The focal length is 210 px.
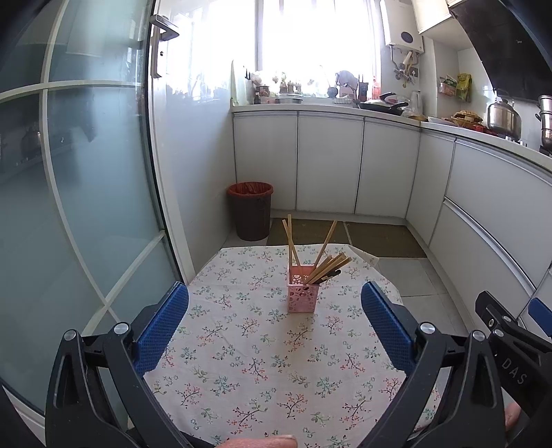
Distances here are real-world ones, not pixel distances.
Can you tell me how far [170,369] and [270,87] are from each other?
6.322 ft

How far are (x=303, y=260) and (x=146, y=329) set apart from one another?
2.059ft

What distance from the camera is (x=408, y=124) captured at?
102.9cm

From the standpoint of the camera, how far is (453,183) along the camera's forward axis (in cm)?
76.8

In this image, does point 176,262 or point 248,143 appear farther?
point 248,143

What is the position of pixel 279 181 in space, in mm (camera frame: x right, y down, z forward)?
(21, -285, 1357)

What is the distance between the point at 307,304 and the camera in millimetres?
485

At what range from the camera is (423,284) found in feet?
2.879

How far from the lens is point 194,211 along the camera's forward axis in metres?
0.866

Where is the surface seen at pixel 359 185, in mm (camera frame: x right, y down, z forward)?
(542, -258, 1294)

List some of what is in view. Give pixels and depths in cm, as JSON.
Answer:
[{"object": "chopsticks", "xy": [326, 265], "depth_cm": 41.7}, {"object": "table", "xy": [242, 362], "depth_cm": 37.6}, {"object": "pink utensil holder", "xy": [302, 293], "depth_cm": 46.8}]

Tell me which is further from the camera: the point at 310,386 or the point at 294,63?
the point at 294,63

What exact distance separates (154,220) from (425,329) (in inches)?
21.27

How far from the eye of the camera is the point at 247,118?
1.177 metres

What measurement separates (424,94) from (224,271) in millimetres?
1978

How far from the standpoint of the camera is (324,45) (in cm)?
135.3

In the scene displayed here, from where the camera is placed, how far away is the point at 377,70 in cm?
133.0

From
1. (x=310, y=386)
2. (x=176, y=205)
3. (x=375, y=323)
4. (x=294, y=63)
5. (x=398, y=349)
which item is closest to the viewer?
(x=398, y=349)
